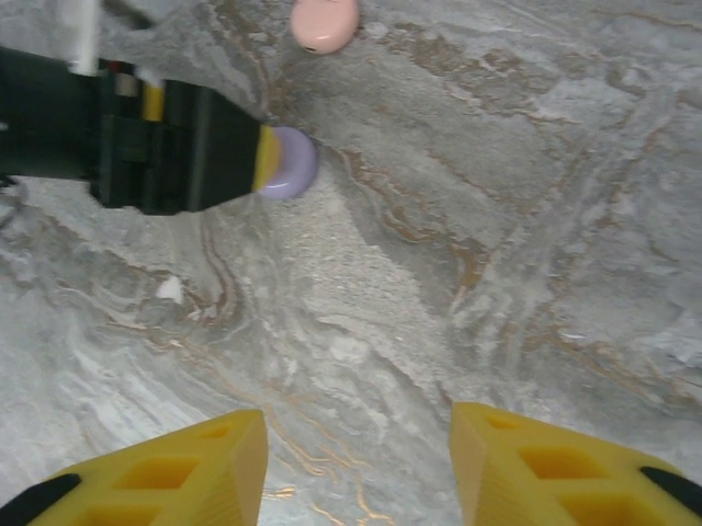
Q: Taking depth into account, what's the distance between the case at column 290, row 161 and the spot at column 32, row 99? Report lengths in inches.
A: 5.4 inches.
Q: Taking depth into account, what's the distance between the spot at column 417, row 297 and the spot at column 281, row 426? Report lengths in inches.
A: 4.4 inches.
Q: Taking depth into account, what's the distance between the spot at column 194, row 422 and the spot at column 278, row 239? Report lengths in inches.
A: 5.0 inches.
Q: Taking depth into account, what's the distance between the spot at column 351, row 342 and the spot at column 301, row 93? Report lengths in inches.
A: 7.1 inches.
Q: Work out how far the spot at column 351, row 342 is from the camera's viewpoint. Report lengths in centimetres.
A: 25.7 centimetres.
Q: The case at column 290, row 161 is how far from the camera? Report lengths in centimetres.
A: 27.4 centimetres.
